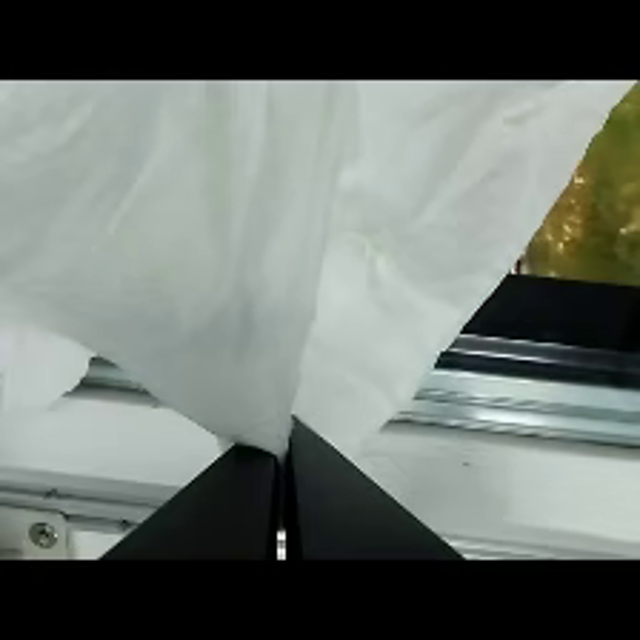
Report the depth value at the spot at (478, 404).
41.4 centimetres
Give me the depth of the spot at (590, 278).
37.5 centimetres
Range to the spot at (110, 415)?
44.6 centimetres
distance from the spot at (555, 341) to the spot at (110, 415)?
29.0 centimetres
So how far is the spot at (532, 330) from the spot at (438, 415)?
7.8 centimetres
